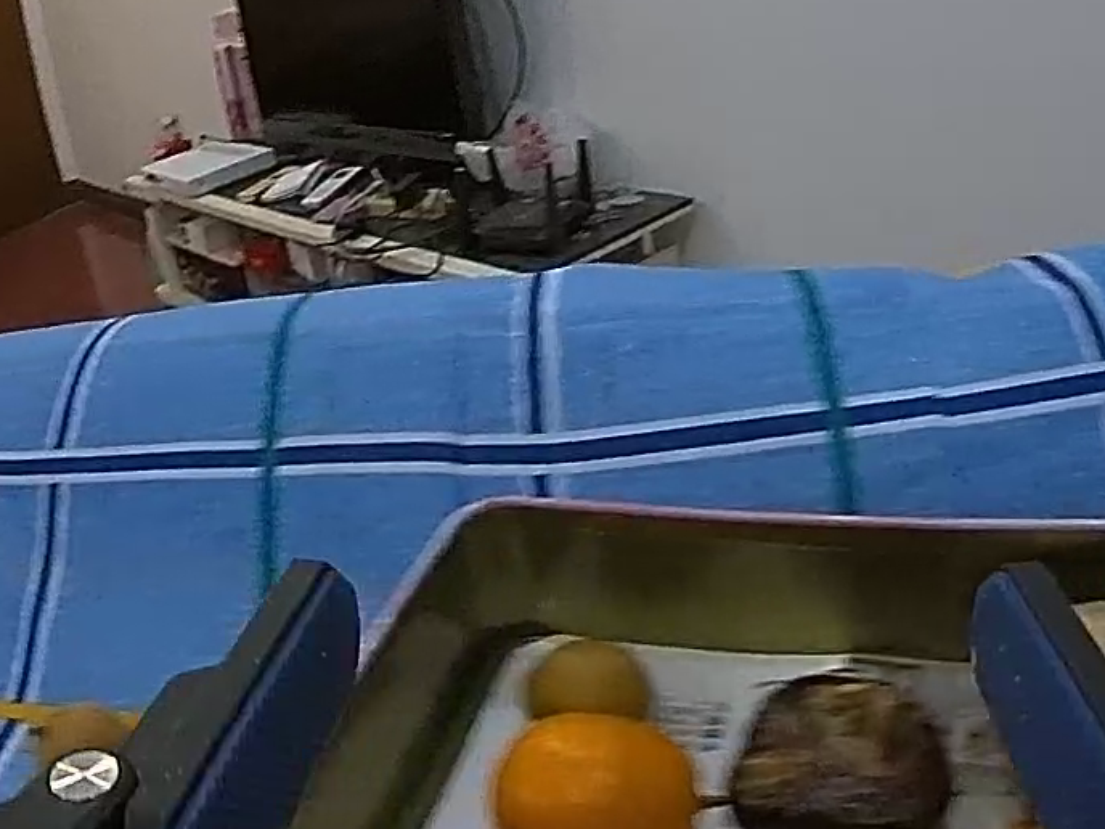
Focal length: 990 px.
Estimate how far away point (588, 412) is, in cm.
26.2
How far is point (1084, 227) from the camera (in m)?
1.197
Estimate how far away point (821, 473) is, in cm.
24.5
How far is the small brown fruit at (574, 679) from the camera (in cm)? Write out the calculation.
Real span ≈ 2.6 cm
Edge pixels: (525, 679), (646, 679)
Apparent span = 646 − 525 = 121 px
Distance from the camera = focal length × real span ÷ apparent span = 990 × 2.6 ÷ 121 = 21.3 cm
